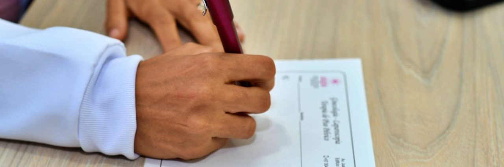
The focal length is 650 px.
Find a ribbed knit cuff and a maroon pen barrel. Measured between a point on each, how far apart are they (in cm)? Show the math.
Ribbed knit cuff: pixel (110, 109), depth ≈ 52.9 cm
Maroon pen barrel: pixel (230, 39), depth ≈ 52.1 cm
Offset across the image ≈ 11.2 cm
Depth offset = 52.9 - 52.1 = 0.8 cm
Straight-line distance = sqrt(offset across the image^2 + depth offset^2) = sqrt(11.2^2 + 0.8^2) = 11.2 cm
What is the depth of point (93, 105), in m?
0.531
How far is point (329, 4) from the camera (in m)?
0.697
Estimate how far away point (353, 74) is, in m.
0.610
